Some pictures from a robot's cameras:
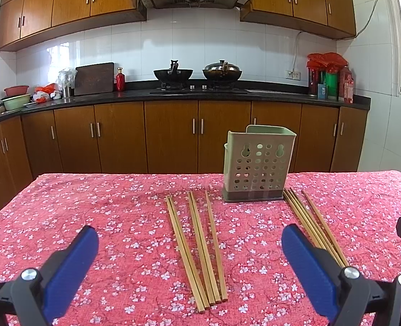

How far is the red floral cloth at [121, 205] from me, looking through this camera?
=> 38.1 centimeters
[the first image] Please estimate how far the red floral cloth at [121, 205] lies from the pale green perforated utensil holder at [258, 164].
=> 25.9 centimeters
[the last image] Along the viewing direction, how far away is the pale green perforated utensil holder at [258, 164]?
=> 38.3 centimeters
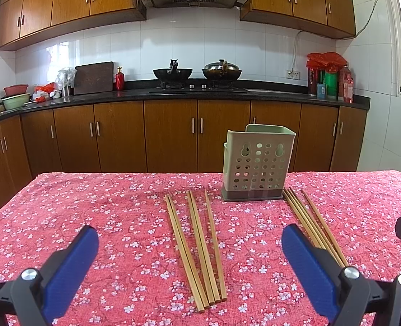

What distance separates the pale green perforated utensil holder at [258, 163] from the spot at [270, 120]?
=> 118.6 centimeters
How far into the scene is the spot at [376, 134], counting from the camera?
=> 137.1 centimeters
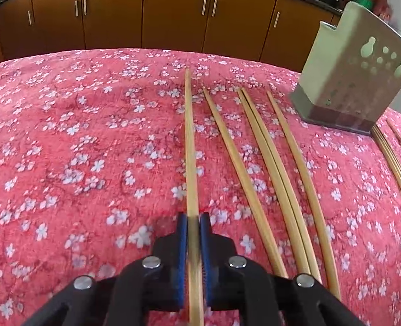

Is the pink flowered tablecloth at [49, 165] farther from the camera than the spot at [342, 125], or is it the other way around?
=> the spot at [342, 125]
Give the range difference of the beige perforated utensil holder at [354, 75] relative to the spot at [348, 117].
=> -4.4 centimeters
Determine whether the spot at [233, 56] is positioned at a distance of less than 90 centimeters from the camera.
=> no
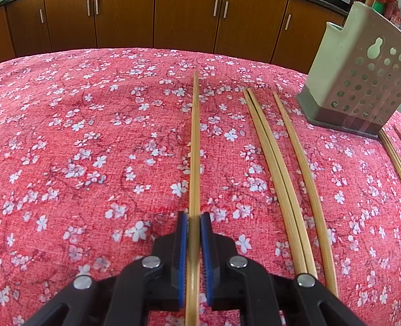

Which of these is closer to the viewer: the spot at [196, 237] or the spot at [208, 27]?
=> the spot at [196, 237]
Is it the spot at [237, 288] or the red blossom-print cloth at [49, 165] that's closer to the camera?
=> the spot at [237, 288]
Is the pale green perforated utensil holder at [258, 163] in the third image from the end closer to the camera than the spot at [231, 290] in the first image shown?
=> no
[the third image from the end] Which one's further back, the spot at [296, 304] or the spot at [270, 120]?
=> the spot at [270, 120]
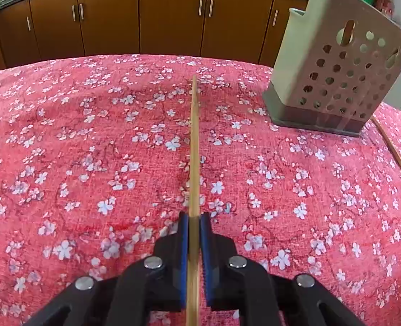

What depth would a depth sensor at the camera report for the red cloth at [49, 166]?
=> 13.0 centimeters
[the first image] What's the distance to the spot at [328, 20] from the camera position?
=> 135.8 centimeters
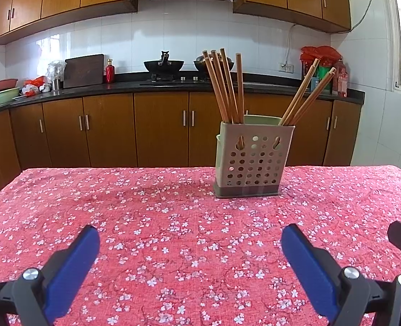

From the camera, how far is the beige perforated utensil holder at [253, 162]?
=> 36.1 centimeters
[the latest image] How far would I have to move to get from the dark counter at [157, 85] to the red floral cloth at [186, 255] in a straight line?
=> 129.0 centimeters
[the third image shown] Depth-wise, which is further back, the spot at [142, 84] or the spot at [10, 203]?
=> the spot at [142, 84]
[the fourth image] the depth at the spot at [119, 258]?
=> 10.0 centimeters
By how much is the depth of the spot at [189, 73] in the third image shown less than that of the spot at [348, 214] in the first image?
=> 13.1 centimeters
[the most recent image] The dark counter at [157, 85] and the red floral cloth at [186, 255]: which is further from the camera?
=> the dark counter
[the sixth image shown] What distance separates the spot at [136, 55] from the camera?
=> 167.3 centimeters
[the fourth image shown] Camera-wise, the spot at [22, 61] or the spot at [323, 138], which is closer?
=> the spot at [323, 138]
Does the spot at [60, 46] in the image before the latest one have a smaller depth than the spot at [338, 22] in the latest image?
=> yes
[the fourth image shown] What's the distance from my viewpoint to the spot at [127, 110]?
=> 17.4 centimeters
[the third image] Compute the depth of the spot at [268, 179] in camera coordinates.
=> 15.0 centimeters
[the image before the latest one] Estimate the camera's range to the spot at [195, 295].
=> 9.0 centimeters
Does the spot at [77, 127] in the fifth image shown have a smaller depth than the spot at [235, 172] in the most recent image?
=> yes
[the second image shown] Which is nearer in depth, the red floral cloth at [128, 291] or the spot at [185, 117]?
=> the red floral cloth at [128, 291]
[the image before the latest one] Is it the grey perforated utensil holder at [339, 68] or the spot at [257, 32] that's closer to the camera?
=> the grey perforated utensil holder at [339, 68]
